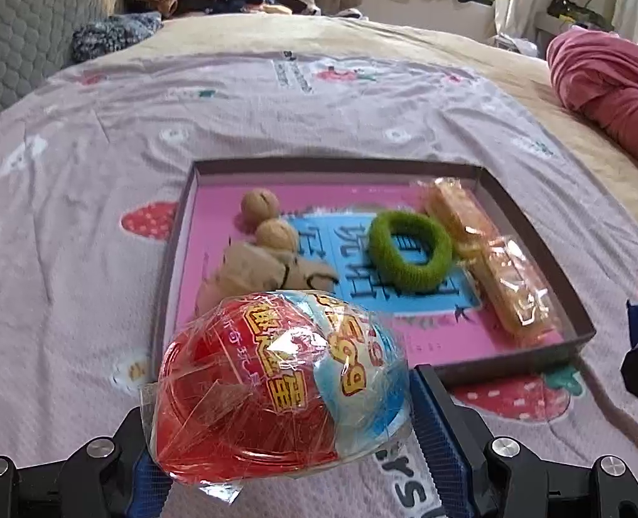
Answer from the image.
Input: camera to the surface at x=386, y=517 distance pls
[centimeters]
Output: 16.6 cm
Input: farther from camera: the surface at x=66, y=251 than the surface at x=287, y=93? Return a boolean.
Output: false
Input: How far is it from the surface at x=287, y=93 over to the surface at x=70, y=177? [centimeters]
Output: 32.6 cm
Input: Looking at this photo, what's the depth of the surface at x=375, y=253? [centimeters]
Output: 29.1 cm
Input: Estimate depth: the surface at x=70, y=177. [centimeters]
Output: 35.4 cm
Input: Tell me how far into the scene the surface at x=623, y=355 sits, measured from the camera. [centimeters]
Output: 24.5 cm
